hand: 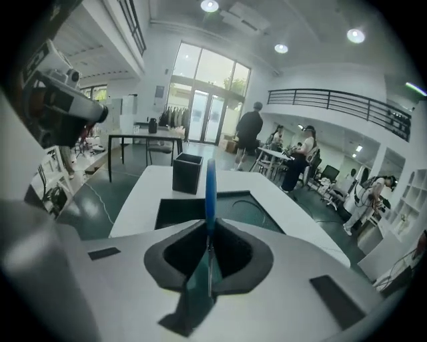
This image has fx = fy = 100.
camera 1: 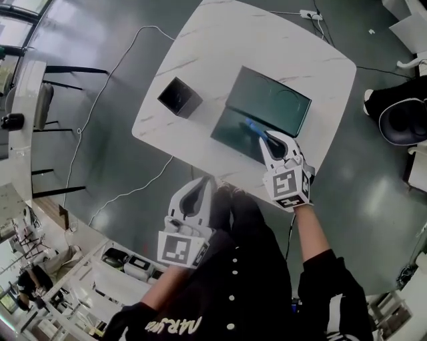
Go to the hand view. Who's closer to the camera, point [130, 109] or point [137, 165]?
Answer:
point [137, 165]
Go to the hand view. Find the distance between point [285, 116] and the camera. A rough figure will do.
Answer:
roughly 3.9 meters
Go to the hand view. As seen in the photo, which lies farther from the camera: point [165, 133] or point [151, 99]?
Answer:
point [151, 99]
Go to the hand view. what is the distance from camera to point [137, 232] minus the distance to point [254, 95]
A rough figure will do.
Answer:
roughly -4.0 meters
